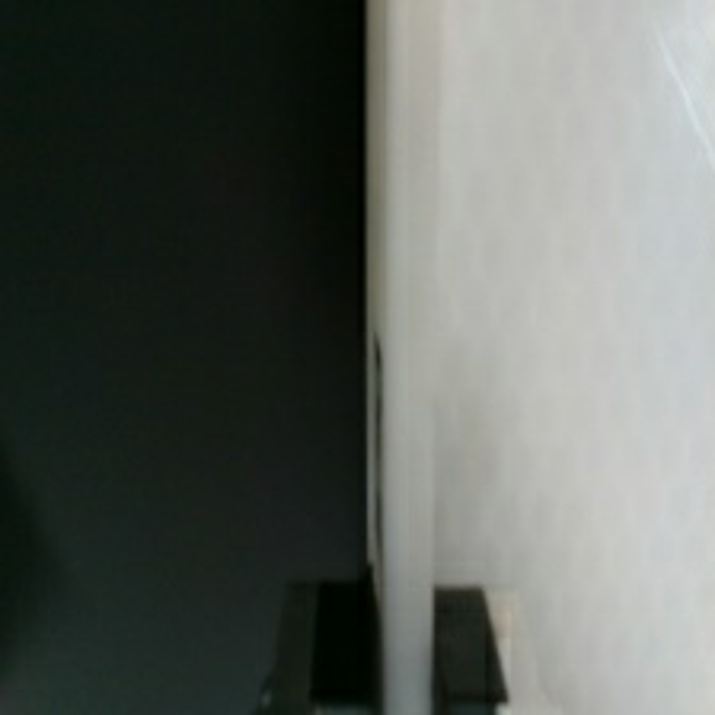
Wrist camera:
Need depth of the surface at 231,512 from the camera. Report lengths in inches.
4.2 inches
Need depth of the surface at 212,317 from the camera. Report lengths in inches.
4.0 inches
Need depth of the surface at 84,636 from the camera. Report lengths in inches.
4.4 inches
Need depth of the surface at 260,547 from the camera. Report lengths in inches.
4.3 inches
